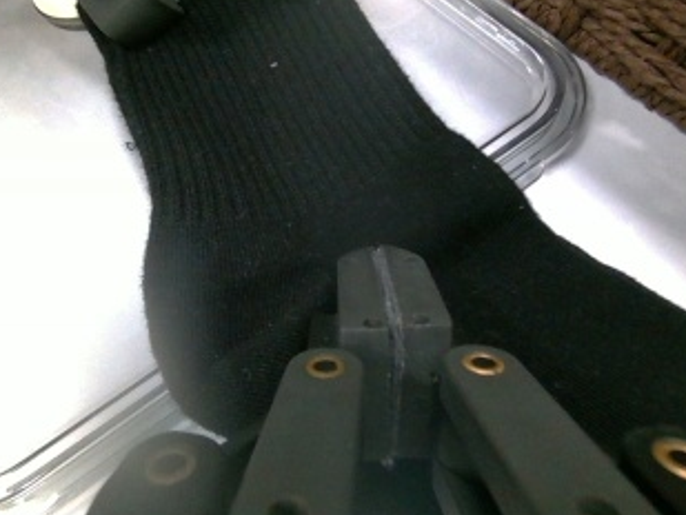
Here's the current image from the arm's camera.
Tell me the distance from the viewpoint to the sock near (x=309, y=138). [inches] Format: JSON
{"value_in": 4.5}
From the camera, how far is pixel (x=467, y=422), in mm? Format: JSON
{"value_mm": 54}
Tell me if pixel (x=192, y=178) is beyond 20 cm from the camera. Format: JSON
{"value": false}
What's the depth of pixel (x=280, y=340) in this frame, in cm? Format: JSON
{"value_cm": 8.7}
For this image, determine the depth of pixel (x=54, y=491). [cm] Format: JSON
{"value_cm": 9.7}
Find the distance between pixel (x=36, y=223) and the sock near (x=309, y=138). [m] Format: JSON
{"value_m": 0.079}
